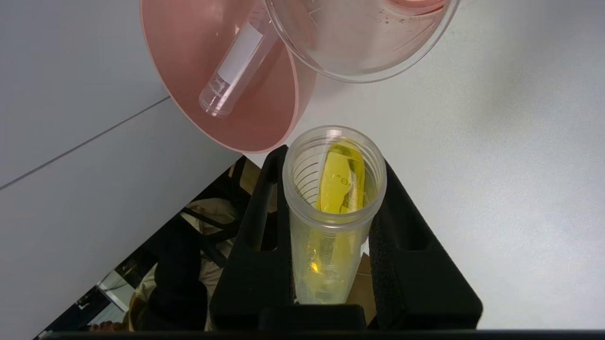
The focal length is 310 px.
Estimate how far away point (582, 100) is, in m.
0.18
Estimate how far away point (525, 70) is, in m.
0.19
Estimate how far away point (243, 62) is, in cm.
23.9
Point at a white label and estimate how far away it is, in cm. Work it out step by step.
Pixel: (235, 66)
Endpoints: (225, 81), (254, 28)
Span in the image = √((254 − 225)² + (81 − 28)²) = 60 px
Physical span ≈ 4.8 cm
Depth = focal length × physical span / span in the image = 310 × 4.8 / 60 = 24.8 cm
